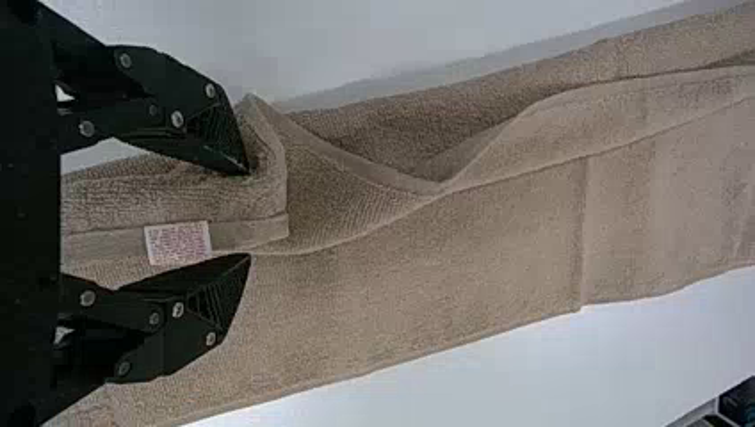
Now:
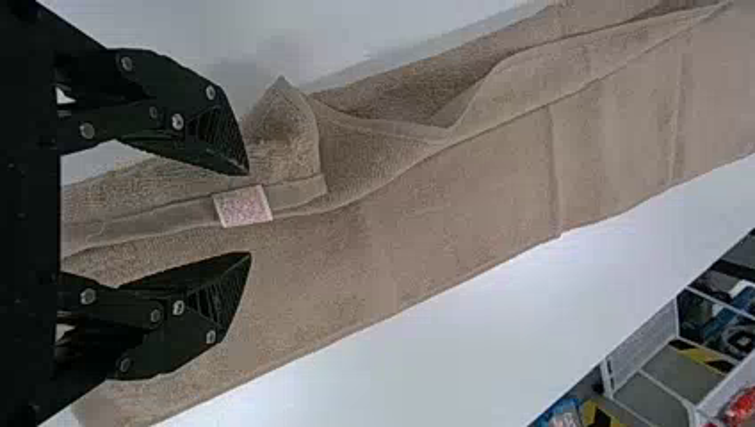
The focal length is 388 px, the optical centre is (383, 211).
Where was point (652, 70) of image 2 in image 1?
[730, 128]
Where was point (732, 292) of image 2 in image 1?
out of view
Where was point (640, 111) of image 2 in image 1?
[705, 175]
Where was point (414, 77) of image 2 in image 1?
[418, 108]
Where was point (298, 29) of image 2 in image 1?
[281, 38]
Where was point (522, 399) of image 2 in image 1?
out of view
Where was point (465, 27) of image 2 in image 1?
[493, 54]
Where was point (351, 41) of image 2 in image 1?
[346, 59]
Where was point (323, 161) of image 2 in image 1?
[290, 197]
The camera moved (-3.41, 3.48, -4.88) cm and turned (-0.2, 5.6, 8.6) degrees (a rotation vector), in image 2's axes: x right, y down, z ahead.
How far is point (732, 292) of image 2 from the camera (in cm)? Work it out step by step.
Same point in image 1: out of view, so can't triangulate
Depth by eye ~ 216.7 cm
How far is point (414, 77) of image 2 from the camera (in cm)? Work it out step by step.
Same point in image 1: (418, 108)
Lens distortion: small
Without the rotation = (418, 108) rotated by (0.2, -5.6, -8.6) degrees = (364, 106)
Shift in x = 364 - 414 = -50 px
Pixels from centre = 364 - 383 = -19 px
Depth = (focal length * move right - pixels from centre * move ahead) / shift = (388 * (-3.41) - (-19) * (-4.88)) / (-50) = (-1323.08 - 92.72) / (-50) = -1415.8 / (-50) = 28.3 cm
